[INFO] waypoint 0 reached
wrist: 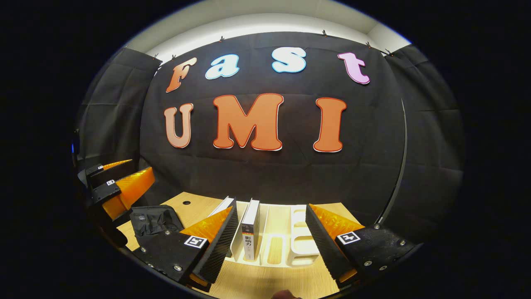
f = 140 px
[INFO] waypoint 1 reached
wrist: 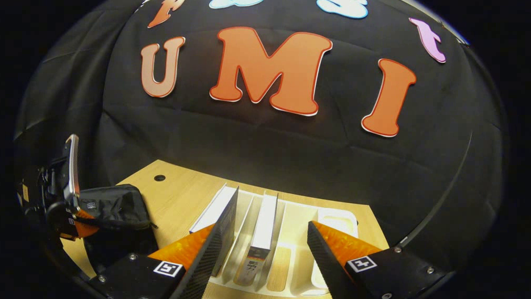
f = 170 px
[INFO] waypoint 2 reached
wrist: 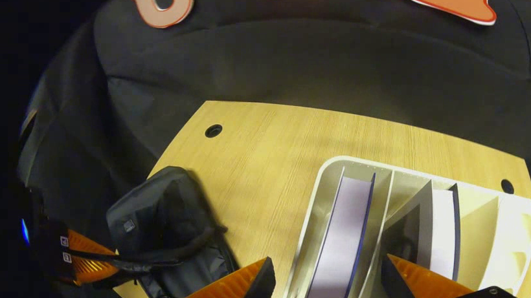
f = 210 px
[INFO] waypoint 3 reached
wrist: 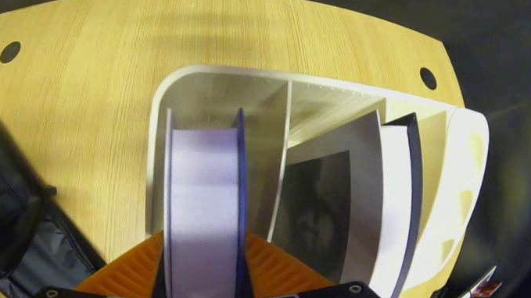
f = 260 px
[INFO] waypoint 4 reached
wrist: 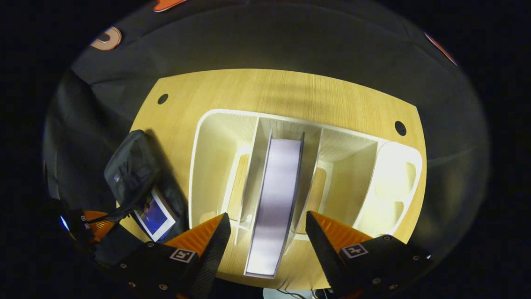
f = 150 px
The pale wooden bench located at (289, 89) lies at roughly 38.5 cm from the camera.
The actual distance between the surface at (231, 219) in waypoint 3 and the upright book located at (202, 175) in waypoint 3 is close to 2.9 cm.
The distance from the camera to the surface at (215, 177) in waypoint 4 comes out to 26.8 cm.
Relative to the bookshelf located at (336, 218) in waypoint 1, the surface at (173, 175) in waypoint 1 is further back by 36.4 cm.
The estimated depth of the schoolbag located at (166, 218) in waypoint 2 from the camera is 39.8 cm.
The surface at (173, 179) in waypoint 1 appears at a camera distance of 68.6 cm.
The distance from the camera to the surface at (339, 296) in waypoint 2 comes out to 10.5 cm.
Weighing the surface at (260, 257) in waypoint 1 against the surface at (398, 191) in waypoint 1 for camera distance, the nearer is the surface at (260, 257) in waypoint 1.
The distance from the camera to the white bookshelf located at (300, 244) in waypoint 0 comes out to 28.1 cm.
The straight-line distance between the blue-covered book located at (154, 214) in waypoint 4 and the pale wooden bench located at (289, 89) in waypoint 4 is 54.8 cm.
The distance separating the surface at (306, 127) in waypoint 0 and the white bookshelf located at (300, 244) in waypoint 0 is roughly 55.5 cm.
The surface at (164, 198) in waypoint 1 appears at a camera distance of 54.6 cm.
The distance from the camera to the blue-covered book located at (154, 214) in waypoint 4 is 29.4 cm.
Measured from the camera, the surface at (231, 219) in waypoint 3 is 12.1 cm away.
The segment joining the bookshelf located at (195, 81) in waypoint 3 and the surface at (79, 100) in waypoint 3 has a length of 26.4 cm.
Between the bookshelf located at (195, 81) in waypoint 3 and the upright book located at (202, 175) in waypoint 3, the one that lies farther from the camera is the bookshelf.
